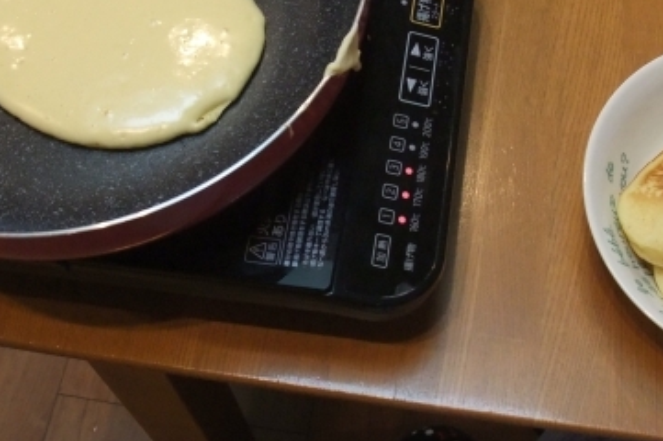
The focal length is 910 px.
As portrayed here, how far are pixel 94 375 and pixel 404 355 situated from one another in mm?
916

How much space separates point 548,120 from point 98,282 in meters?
0.32

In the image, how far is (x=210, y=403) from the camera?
96 centimetres

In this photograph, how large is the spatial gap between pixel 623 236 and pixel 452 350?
126 mm

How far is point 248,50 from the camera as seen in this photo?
61cm

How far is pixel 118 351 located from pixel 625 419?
0.31 m

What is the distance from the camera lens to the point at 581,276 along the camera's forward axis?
22.6 inches

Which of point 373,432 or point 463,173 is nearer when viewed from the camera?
point 463,173

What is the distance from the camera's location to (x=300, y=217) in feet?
1.82

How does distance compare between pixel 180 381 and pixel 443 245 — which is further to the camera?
pixel 180 381

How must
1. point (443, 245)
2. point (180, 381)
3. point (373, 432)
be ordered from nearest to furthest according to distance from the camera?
point (443, 245) → point (180, 381) → point (373, 432)

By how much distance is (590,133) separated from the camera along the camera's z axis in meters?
0.60

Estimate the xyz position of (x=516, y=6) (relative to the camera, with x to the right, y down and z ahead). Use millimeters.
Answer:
(141, -162, 672)

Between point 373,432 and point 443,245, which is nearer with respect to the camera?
point 443,245

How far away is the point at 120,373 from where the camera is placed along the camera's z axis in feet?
2.59

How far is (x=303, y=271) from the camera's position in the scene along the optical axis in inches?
21.1

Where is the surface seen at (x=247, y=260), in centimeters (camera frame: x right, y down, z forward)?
(-5, 2, 54)

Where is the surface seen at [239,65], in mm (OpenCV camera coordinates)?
(-61, -104, 603)

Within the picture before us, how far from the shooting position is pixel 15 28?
63cm

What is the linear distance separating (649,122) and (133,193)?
13.5 inches

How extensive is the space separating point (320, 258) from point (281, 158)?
71 millimetres

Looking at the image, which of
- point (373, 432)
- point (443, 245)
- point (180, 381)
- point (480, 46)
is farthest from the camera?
point (373, 432)

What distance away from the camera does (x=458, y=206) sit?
0.60 m
